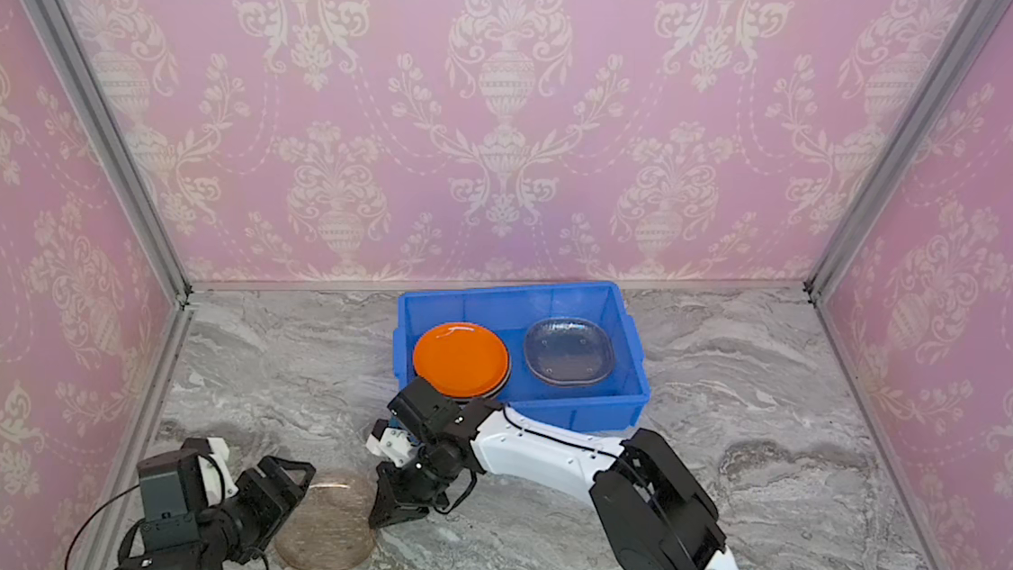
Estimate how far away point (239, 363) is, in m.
1.130
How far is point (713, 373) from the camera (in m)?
1.119
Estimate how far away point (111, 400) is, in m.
1.063
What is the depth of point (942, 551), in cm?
96.3
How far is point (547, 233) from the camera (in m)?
1.177
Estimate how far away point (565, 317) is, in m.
1.153
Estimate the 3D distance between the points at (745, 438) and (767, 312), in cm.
28.8
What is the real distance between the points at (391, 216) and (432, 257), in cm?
11.4
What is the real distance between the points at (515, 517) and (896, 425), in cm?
64.0
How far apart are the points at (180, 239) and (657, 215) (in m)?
0.844
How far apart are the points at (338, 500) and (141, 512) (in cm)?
28.1
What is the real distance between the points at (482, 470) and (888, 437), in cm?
73.9
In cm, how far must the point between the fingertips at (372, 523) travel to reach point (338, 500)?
6.9
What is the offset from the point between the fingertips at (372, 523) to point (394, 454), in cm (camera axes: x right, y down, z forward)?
2.2, -8.5, 7.7
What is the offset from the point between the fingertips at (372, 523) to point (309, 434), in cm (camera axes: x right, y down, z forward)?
-11.2, -11.2, 10.5
